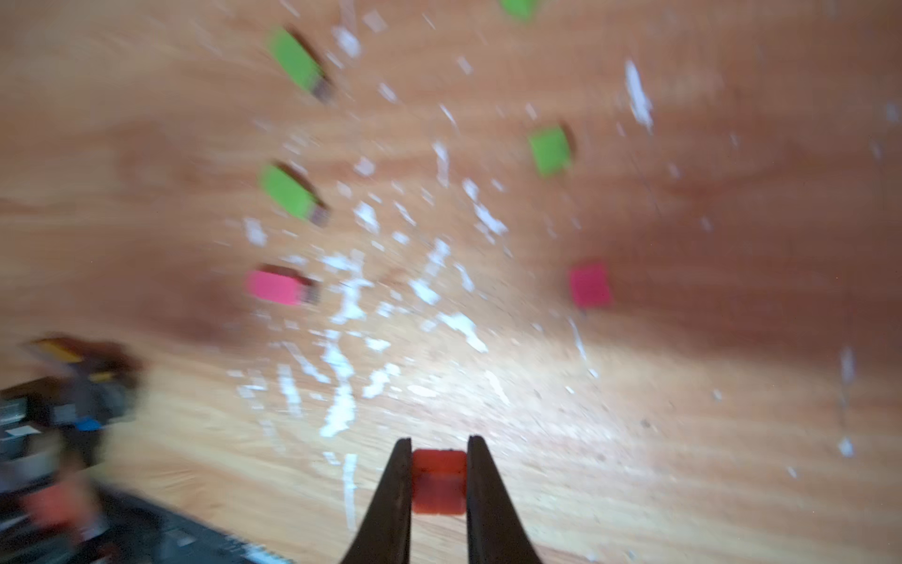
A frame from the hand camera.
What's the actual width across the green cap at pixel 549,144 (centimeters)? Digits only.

1.8

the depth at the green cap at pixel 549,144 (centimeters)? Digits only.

16.3

